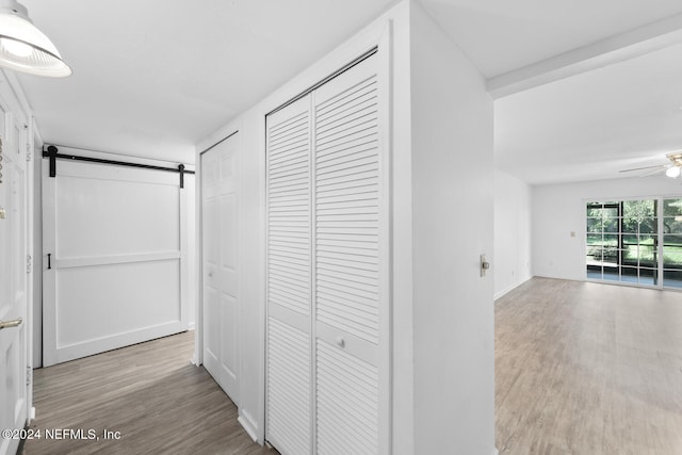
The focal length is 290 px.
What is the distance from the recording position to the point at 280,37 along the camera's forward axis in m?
1.31

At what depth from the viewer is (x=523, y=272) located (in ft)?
23.0

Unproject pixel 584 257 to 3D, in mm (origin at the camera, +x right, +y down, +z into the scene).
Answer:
(5844, 716, 6941)

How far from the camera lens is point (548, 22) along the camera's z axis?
1183 millimetres

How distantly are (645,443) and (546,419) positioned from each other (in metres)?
0.54

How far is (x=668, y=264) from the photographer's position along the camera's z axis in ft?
19.6

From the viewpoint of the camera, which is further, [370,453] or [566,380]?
[566,380]

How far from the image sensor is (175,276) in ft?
12.5

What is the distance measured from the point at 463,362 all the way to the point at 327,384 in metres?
0.68

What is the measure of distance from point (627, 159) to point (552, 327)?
9.12 feet

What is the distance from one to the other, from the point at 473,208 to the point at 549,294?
18.5 feet

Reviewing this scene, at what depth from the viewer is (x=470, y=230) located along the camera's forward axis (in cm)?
151

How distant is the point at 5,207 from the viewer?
5.21 feet

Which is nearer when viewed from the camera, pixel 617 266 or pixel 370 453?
pixel 370 453

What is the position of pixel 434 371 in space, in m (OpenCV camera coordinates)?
(0.38, 0.59, 1.19)

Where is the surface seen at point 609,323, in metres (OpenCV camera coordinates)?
(3.83, 1.37, 4.13)

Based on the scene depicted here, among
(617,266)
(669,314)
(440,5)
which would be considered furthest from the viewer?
(617,266)

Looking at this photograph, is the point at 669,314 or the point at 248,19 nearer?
the point at 248,19

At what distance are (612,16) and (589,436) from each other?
249 cm

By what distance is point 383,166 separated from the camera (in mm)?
1157

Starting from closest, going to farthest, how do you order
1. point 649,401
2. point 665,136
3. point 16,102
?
point 16,102 → point 649,401 → point 665,136

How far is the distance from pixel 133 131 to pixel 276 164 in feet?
5.56

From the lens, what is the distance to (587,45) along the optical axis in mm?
1310
